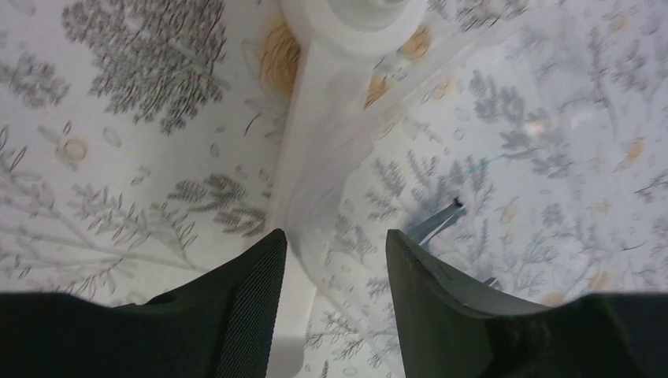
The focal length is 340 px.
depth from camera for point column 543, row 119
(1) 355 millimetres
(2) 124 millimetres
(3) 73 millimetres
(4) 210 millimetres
4
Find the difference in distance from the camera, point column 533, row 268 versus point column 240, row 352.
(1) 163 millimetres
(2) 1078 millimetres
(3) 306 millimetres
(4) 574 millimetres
1
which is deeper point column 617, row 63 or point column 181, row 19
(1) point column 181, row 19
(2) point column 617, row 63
2
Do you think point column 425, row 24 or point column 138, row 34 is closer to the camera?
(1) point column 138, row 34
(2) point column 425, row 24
1
